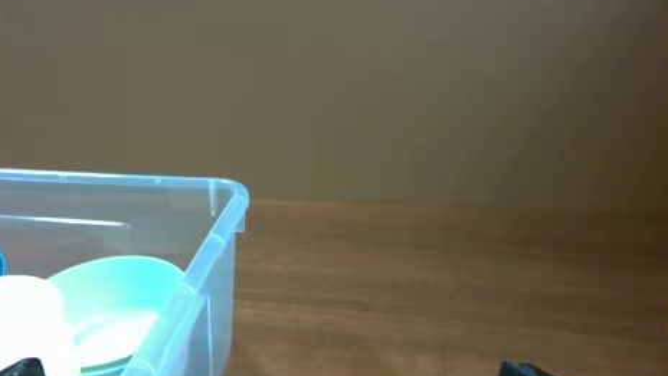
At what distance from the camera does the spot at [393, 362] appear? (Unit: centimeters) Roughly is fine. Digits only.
36
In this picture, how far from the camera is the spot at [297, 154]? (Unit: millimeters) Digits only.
614
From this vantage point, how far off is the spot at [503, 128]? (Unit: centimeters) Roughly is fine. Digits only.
60
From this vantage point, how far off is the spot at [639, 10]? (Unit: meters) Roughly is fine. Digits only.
0.55
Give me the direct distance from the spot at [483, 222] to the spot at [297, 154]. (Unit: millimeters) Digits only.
247
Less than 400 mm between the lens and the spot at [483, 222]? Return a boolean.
false
